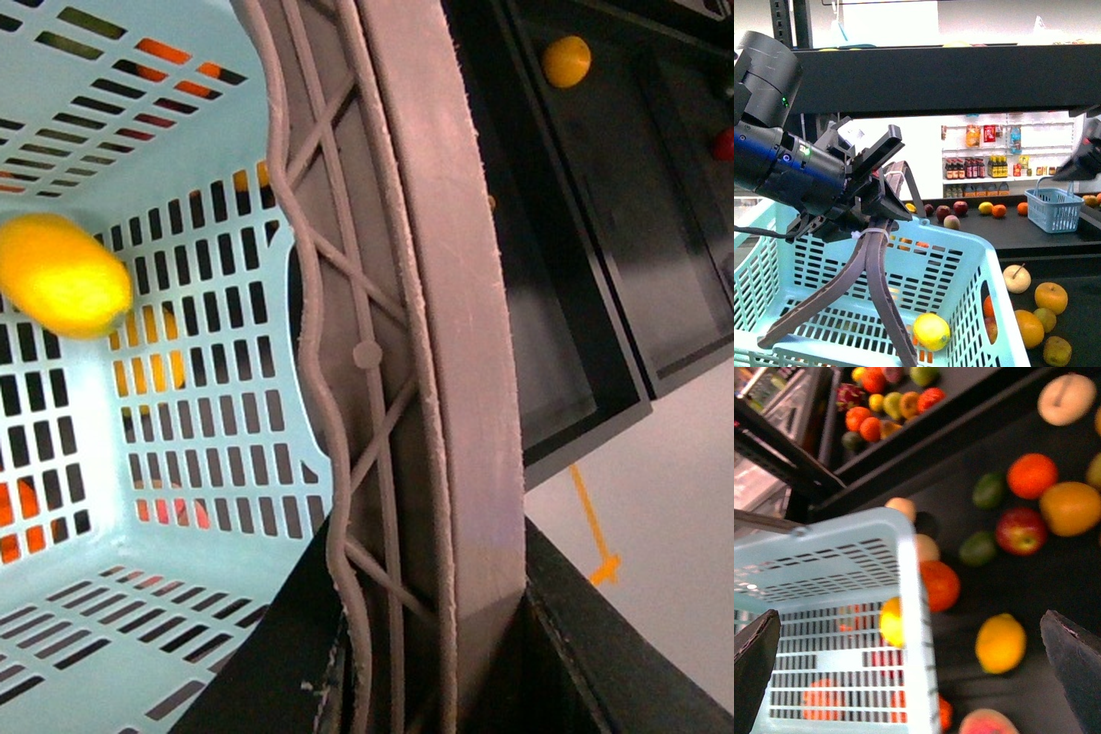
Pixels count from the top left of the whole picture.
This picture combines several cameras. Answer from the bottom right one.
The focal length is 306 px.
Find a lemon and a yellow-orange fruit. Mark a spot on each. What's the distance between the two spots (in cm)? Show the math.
Lemon: pixel (893, 621), depth ≈ 44.6 cm
Yellow-orange fruit: pixel (1001, 642), depth ≈ 45.0 cm
Gap across the image ≈ 16.5 cm
Depth gap = 45.0 - 44.6 = 0.4 cm
Total distance = sqrt(gap across the image^2 + depth gap^2) = sqrt(16.5^2 + 0.4^2) = 16.5 cm
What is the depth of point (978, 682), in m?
0.49
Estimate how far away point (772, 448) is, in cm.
80.9
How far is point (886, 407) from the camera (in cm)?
102.2
